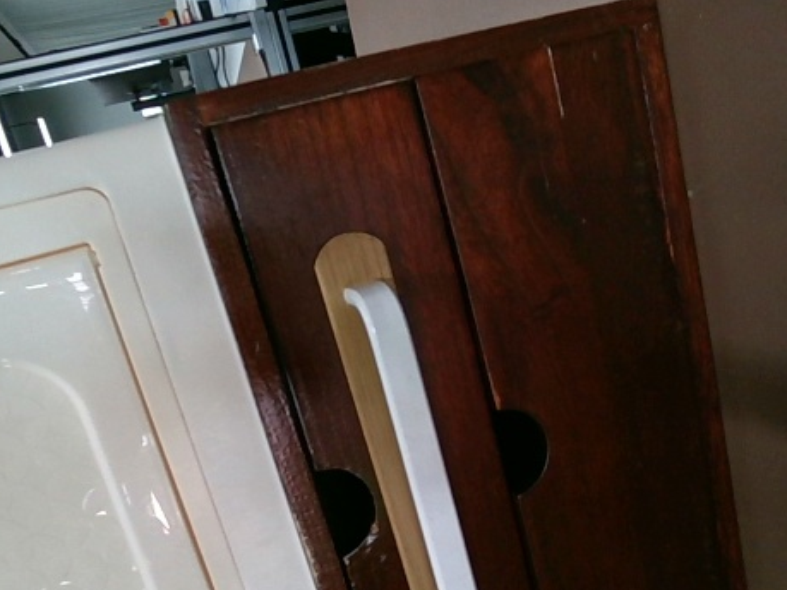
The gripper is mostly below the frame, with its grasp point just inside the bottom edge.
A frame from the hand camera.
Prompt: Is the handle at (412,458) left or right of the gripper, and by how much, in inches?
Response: 1.1 right

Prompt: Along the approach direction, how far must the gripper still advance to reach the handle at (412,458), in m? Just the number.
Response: 0.088

